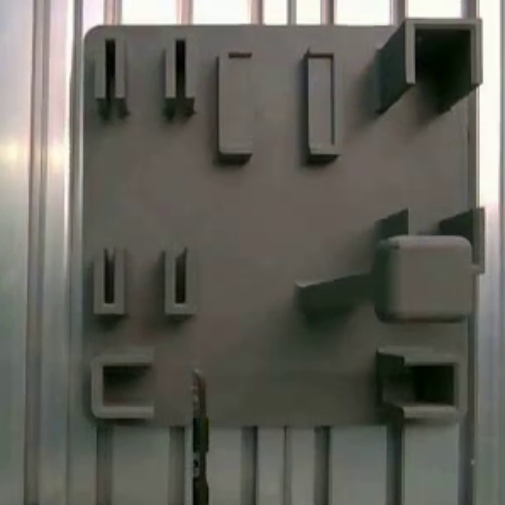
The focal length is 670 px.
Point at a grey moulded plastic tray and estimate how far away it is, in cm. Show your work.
Location: (283, 226)
Opposite edges: (83, 222), (480, 222)
Size in pixels = 480 - 83 = 397 px
Real size ≈ 19.9 cm
Depth = focal length × real size / size in pixels = 670 × 19.9 / 397 = 33.6 cm
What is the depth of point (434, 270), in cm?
22.2
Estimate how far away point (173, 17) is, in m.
0.367
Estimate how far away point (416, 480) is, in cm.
36.5
